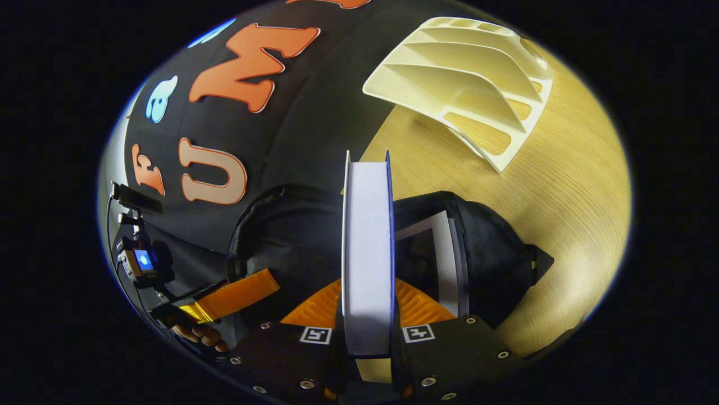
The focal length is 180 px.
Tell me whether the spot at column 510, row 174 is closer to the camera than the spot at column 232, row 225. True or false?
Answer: True
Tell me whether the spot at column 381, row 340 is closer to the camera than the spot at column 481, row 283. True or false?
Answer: True
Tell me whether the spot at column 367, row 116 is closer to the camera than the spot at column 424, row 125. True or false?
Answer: False
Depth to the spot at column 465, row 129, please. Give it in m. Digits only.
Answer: 0.255
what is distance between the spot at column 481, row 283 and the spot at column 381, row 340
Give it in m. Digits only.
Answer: 0.143
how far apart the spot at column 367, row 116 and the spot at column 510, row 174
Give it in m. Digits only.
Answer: 0.490
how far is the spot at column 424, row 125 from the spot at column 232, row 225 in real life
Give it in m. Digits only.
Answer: 0.857
